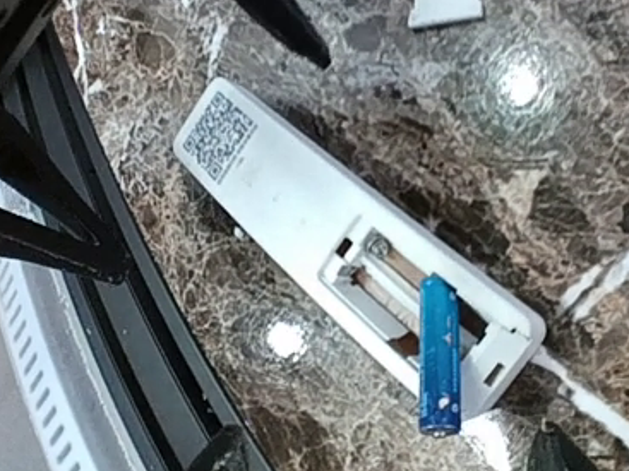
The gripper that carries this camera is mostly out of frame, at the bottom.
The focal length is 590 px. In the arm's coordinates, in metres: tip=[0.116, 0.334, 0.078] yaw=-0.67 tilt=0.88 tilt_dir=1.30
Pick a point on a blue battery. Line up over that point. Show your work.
Blue battery: pixel (439, 341)
Going straight down, the gripper lands at: (479, 420)
Error right in the picture: about -0.008 m
Error up in the picture: about 0.021 m
Picture right, in the arm's axes = (cos(yaw), sin(yaw)) = (cos(-0.67), sin(-0.67)) = (0.784, -0.621)
Picture up, in the arm's axes = (-sin(yaw), cos(yaw)) = (0.621, 0.784)
Move = error right * picture right + error up * picture up = -0.008 * (0.784, -0.621) + 0.021 * (0.621, 0.784) = (0.007, 0.021) m
Target = tip + move = (0.116, 0.334) + (0.007, 0.021) = (0.123, 0.355) m
Distance to move = sqrt(0.007^2 + 0.021^2) = 0.022 m
Lined up already (within 0.02 m)? 0.022 >= 0.02, so no
